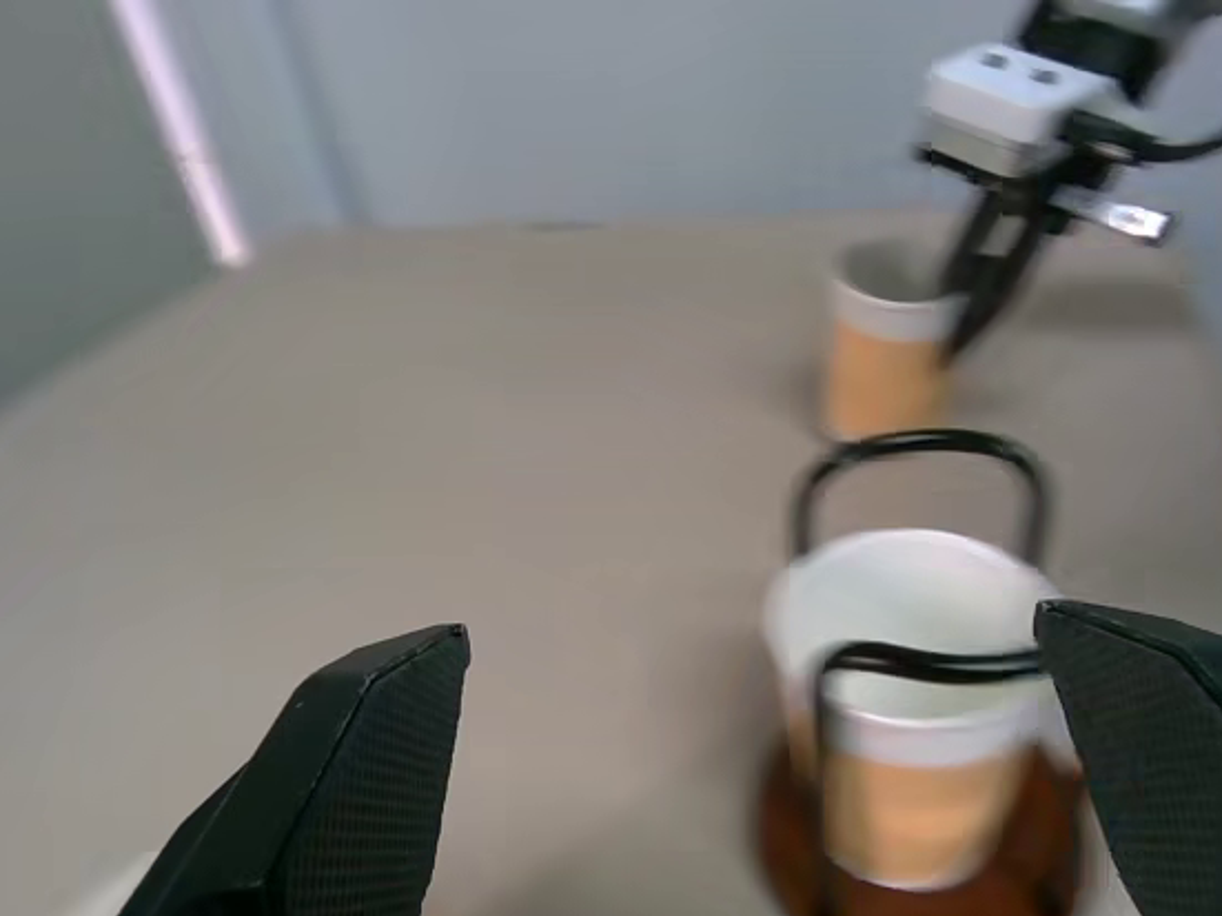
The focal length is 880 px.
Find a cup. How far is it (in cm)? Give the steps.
Position in the image: (886, 382)
Edge pixels: (835, 337), (944, 345)
Size in the image = sqrt((944 - 835)^2 + (345 - 337)^2) = 109 px
Actual size ≈ 4.8 cm
Depth = focal length * actual size / size in the image = 880 * 4.8 / 109 = 38.8 cm
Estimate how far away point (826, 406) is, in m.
0.439
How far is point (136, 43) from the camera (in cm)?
79.8
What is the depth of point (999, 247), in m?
0.370
